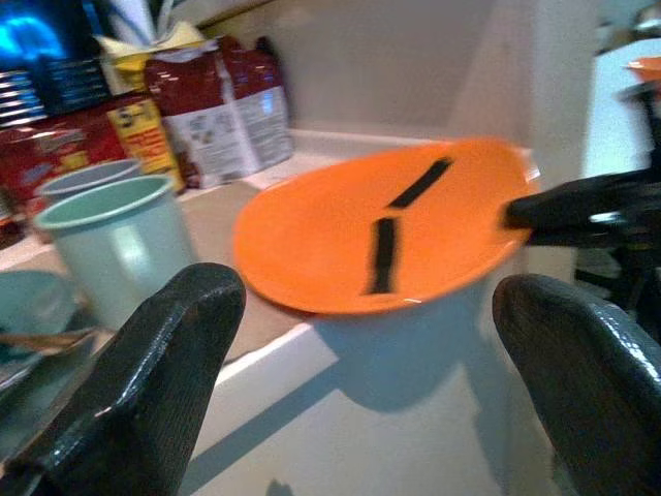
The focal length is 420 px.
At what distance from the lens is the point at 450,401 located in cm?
39.3

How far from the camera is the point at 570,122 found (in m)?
0.34

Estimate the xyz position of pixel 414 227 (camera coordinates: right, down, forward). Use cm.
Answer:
(5.3, -1.5, 27.8)

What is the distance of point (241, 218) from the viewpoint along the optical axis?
330 millimetres

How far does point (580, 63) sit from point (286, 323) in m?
0.30

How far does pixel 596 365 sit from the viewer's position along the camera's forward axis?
0.216ft

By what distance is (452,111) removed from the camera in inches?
14.45

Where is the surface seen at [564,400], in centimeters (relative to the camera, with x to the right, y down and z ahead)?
(4.1, 2.7, 7.5)

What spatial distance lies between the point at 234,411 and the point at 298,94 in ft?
1.44

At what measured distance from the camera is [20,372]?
17.3 centimetres

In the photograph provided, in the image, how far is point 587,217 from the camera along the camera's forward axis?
20.2cm

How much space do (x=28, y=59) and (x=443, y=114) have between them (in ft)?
1.85

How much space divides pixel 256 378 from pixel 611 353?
0.613 feet

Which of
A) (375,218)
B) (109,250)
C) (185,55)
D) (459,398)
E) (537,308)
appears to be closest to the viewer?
(537,308)

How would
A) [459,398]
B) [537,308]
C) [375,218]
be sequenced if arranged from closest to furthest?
[537,308], [375,218], [459,398]

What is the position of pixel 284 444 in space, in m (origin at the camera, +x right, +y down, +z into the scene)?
(-0.033, 0.127, 0.273)

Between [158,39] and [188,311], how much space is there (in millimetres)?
732

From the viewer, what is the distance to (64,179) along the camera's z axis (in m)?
0.35

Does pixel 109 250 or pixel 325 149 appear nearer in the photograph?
pixel 109 250

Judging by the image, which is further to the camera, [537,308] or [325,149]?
[325,149]

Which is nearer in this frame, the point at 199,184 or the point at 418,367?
the point at 418,367

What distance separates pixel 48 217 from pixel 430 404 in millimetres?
326

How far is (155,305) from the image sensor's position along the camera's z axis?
7.1cm
